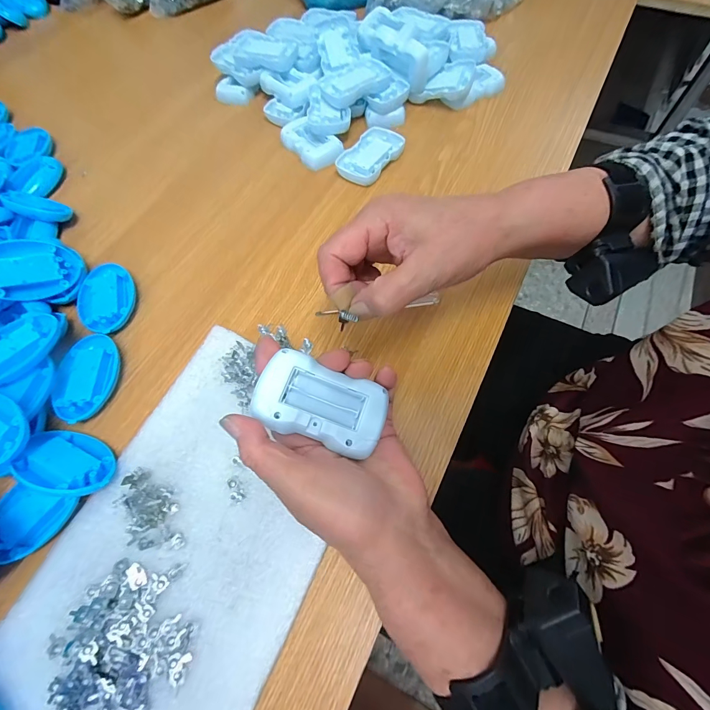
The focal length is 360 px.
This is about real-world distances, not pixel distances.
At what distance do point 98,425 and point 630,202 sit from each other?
1.522 ft

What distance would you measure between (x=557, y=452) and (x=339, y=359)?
224 mm

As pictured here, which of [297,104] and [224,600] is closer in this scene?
[224,600]

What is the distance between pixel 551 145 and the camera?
46.2cm

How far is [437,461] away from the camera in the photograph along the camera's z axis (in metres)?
0.292

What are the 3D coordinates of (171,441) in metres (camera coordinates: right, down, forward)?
(-0.154, 0.073, 0.310)

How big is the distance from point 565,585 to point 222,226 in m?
0.464

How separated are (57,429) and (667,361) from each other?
48.7 centimetres

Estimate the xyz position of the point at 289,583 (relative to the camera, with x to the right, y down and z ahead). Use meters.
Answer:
(-0.046, 0.162, 0.257)

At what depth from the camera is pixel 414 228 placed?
0.720 feet

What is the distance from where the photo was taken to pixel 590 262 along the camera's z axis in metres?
0.263

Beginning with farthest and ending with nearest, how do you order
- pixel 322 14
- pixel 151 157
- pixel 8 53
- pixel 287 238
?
1. pixel 8 53
2. pixel 322 14
3. pixel 151 157
4. pixel 287 238

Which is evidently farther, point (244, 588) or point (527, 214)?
point (244, 588)

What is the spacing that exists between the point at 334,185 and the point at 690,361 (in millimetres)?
394

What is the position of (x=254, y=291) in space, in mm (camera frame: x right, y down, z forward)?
(-105, -67, 385)

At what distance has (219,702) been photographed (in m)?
0.237

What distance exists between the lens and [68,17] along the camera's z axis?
73.7 cm

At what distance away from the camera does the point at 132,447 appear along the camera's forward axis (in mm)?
311

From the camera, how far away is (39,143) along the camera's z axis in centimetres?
51.7

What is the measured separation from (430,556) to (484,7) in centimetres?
78.7

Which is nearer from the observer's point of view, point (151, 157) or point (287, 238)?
point (287, 238)

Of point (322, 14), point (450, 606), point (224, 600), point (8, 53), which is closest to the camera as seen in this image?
point (450, 606)

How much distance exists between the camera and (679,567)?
7.06 inches
